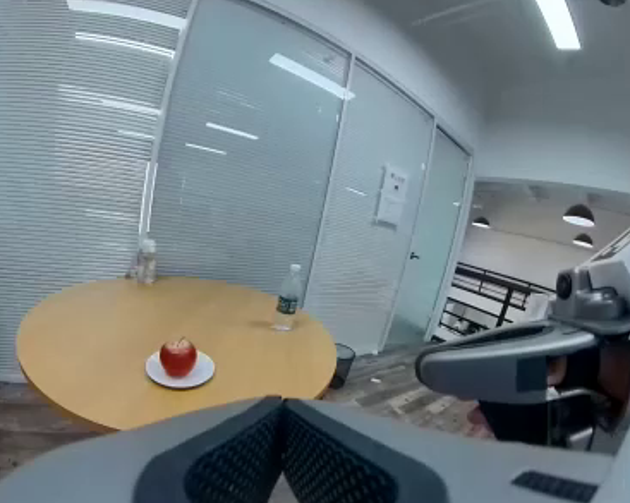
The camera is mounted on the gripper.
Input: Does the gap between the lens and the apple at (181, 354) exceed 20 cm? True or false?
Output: True.
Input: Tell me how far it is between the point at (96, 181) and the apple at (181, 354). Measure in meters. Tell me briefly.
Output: The point at (96, 181) and the apple at (181, 354) sit about 1.060 m from each other.
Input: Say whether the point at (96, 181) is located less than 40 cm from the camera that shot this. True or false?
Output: False.
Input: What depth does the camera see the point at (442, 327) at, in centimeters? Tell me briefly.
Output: The z-distance from the camera to the point at (442, 327) is 328.1 cm.
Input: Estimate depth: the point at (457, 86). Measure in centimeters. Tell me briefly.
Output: The camera is separated from the point at (457, 86) by 261.9 cm.
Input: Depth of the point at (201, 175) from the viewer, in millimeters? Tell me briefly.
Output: From the viewpoint of this photo, the point at (201, 175) is 1257 mm away.
